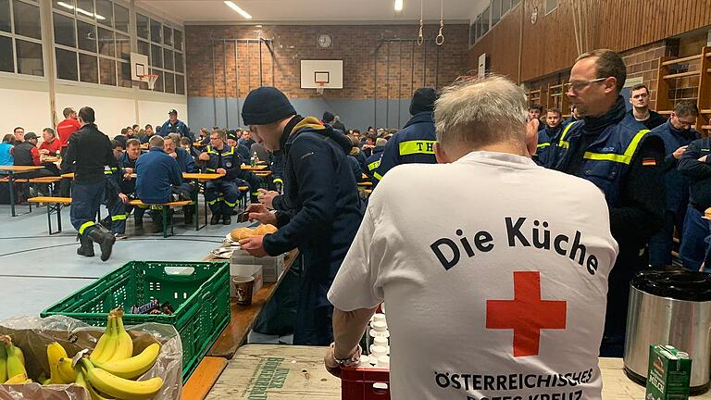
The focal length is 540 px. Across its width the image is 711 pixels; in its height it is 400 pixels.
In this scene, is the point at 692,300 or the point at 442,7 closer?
the point at 692,300

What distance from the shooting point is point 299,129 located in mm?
2428

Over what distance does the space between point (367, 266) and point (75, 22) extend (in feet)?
44.1

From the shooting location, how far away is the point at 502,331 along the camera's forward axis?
975mm

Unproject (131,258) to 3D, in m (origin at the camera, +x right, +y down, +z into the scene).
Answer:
(-2.55, 0.67, 6.15)

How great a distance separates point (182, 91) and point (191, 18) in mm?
2285

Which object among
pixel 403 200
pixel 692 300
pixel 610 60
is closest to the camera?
pixel 403 200

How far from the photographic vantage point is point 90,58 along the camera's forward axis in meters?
12.8

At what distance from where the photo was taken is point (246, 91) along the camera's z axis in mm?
17453

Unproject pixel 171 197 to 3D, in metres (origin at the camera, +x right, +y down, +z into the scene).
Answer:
(-2.52, -0.03, 7.41)

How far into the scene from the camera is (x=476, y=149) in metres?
1.11

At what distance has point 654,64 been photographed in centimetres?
569

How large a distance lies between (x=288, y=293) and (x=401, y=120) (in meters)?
14.0

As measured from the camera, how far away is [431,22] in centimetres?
1680

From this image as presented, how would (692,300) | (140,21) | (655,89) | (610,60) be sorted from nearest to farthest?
(692,300)
(610,60)
(655,89)
(140,21)

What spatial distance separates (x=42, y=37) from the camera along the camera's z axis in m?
10.9

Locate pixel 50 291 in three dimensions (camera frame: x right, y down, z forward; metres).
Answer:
(-2.83, 0.85, 5.00)

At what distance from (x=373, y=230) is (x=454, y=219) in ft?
0.56

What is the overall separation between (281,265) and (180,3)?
14008mm

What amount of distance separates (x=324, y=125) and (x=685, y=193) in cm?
425

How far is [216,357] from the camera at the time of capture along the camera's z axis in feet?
5.64

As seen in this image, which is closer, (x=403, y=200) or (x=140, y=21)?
(x=403, y=200)

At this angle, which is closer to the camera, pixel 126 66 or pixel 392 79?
pixel 126 66
